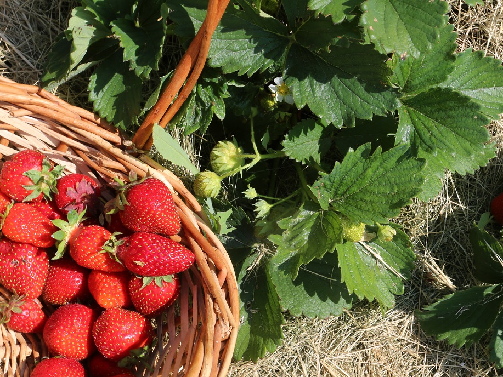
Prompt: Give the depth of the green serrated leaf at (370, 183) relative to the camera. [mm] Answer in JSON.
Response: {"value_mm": 386}

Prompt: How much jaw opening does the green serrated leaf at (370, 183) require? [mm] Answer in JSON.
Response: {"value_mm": 58}

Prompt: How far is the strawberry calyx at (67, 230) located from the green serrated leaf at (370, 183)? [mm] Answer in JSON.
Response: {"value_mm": 169}

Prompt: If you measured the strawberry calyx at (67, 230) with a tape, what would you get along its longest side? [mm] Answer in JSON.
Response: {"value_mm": 34}

